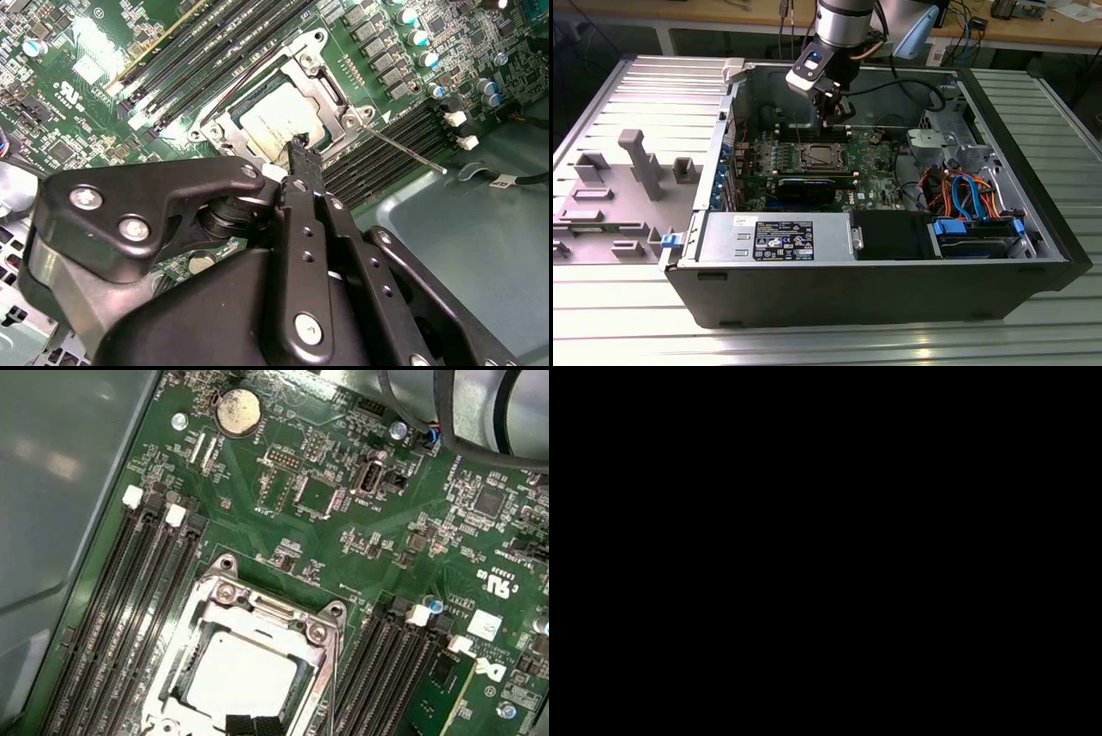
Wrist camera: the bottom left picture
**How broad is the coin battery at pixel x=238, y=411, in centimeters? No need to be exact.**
2 centimeters.

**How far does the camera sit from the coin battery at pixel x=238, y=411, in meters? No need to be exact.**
0.21 meters.

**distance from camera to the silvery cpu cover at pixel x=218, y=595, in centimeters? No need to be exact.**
21 centimeters.

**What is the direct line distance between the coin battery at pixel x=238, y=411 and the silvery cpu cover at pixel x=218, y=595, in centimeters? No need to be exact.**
8 centimeters.

